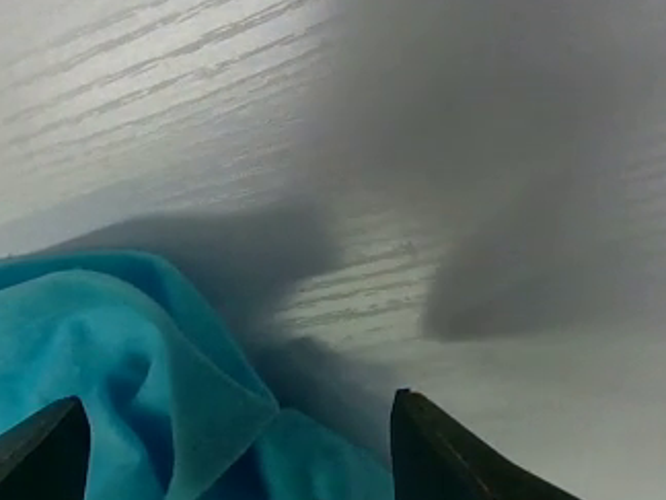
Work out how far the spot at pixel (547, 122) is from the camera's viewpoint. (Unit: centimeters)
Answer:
Around 13.6 centimeters.
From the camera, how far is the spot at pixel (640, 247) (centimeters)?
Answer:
Around 14.3 centimeters.
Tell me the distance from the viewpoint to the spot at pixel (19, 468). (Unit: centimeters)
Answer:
Around 10.3 centimeters.
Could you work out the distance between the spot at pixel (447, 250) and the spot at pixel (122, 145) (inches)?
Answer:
Around 2.6 inches.
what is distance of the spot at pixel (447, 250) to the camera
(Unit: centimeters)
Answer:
Around 15.1 centimeters.
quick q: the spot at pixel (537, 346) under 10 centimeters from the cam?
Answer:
No.
